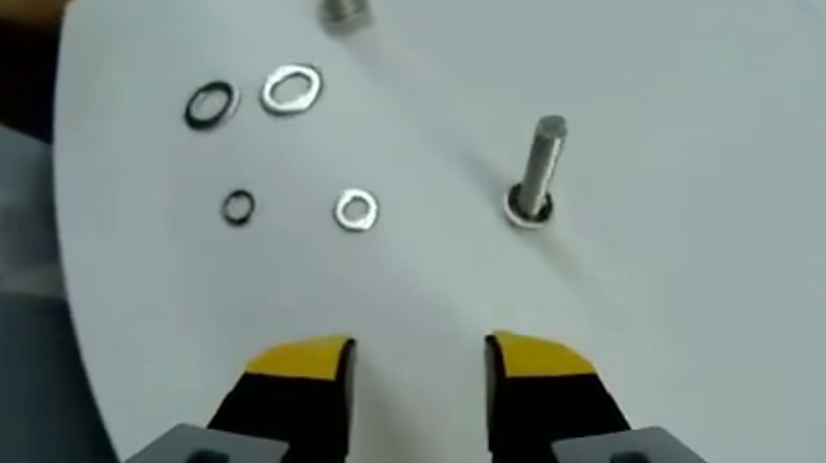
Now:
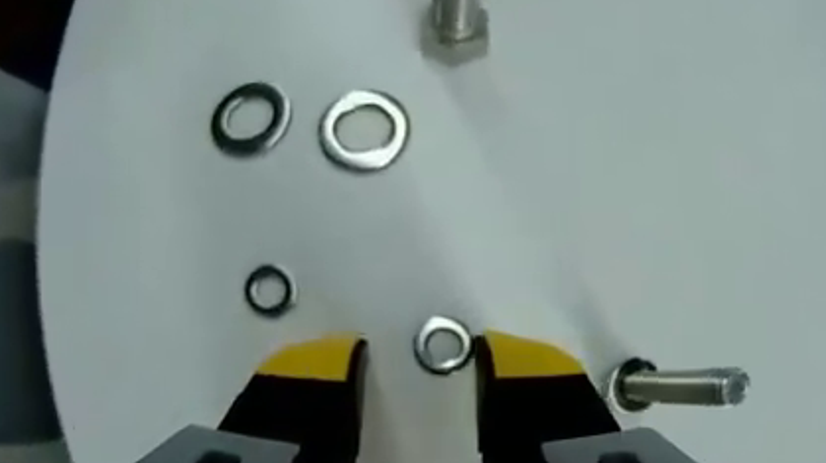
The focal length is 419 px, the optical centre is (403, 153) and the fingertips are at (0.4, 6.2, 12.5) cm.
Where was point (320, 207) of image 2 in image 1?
[267, 144]
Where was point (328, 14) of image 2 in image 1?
[256, 26]
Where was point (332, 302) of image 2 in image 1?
[283, 204]
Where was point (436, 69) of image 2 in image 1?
[337, 39]
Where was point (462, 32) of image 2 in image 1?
[349, 8]
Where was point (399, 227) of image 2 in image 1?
[324, 143]
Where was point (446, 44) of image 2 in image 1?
[340, 20]
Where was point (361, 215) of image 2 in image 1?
[296, 141]
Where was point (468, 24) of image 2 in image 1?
[352, 2]
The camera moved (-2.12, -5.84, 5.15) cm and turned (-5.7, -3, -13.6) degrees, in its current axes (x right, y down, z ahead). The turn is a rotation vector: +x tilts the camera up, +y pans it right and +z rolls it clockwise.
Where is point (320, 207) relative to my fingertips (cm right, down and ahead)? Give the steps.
Match in image 1: (267, 144)
Lens distortion: small
Without the rotation = (267, 144) rotated by (5.7, 3, 13.6) degrees = (300, 74)
Parallax in y = 74 - 207 = -133 px
Pixels from centre = 74 - 153 = -79 px
Depth = (focal length * move down - pixels from centre * move ahead) / parallax = (419 * (-5.84) - (-79) * 5.15) / (-133) = (-2446.96 - (-406.85)) / (-133) = -2040.11 / (-133) = 15.3 cm
Right of the camera = (x - centre x) * depth / focal length = (320 - 403) * 15.3 / 419 = -3.0 cm
Down from the camera = (y - centre y) * depth / focal length = (207 - 153) * 15.3 / 419 = 2.0 cm
From the fingertips = (right, down, depth) - fingertips = (-3.0, 2.0, 15.3) - (0.4, 6.2, 12.5) = (-3.4, -4.2, 2.8) cm
If I closed now, would that point be between the fingertips? no
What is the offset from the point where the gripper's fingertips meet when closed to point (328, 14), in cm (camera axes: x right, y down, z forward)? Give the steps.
Match in image 1: (256, 26)
Lens distortion: too large to triangulate
Depth ~ 19.7 cm
Right of the camera ~ -3.7 cm
Down from the camera ~ -6.9 cm
From the fingertips = (right, down, depth) - fingertips = (-3.7, -6.9, 19.7) - (0.4, 6.2, 12.5) = (-4.1, -13.1, 7.2) cm
If I closed now, would that point be between the fingertips? no
